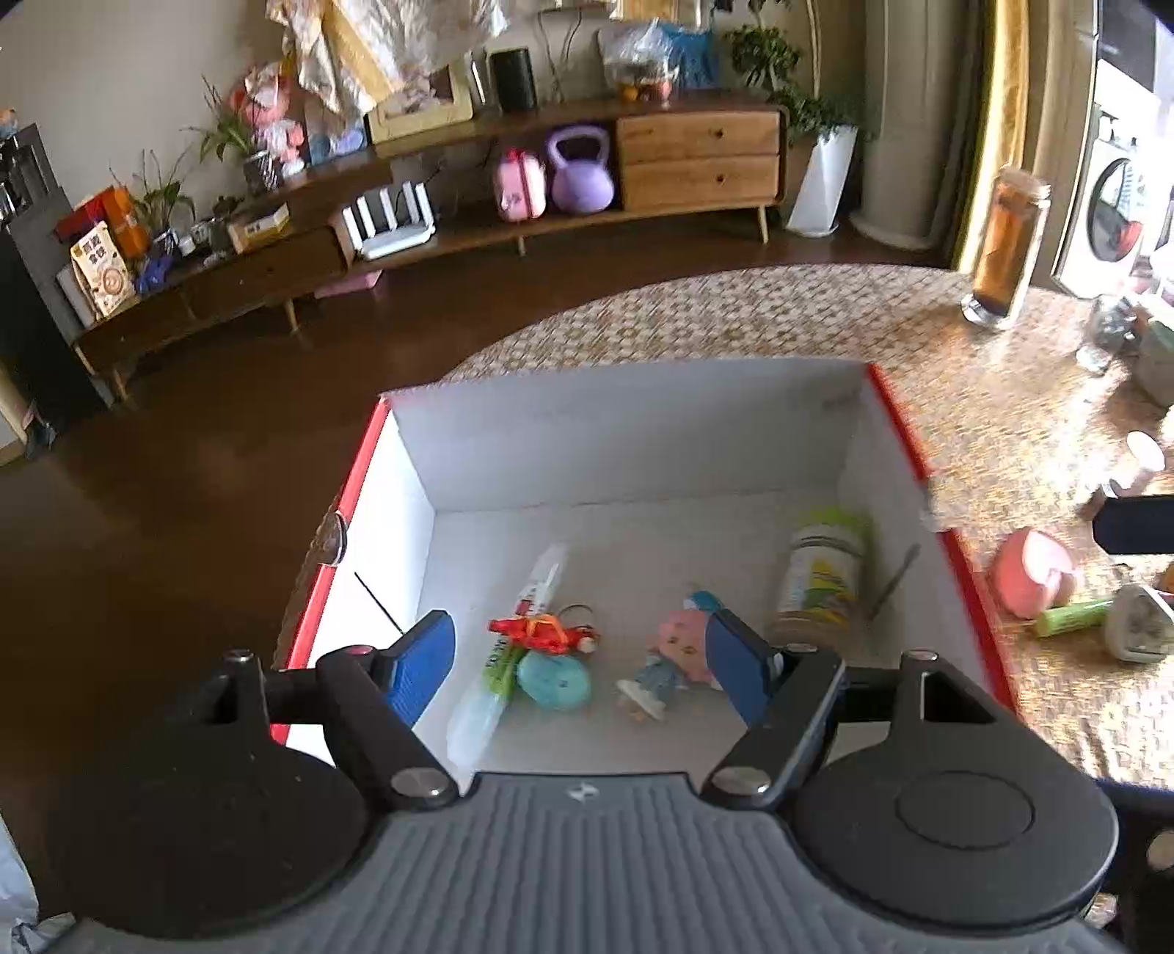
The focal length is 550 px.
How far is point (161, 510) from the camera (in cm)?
117.0
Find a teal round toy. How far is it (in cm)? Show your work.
Position in the image: (552, 680)
Edge pixels: (516, 676), (590, 686)
Apparent size = sqrt((590 - 516)^2 + (686 - 676)^2) = 75 px
Physical size: about 3.8 cm
Depth = focal length * physical size / apparent size = 550 * 3.8 / 75 = 27.9 cm
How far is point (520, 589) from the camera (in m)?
0.326
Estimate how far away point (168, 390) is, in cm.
156.7
